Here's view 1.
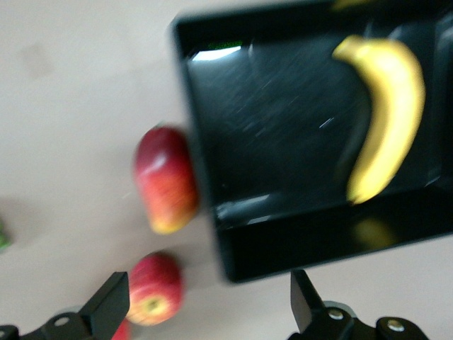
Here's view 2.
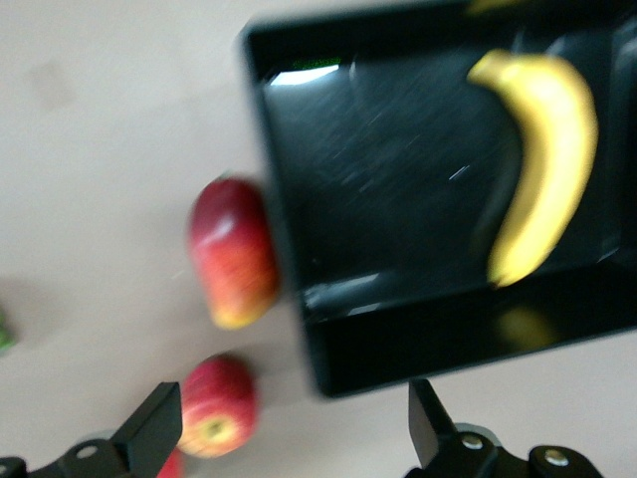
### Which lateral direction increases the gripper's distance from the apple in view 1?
Right

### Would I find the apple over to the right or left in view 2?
Left

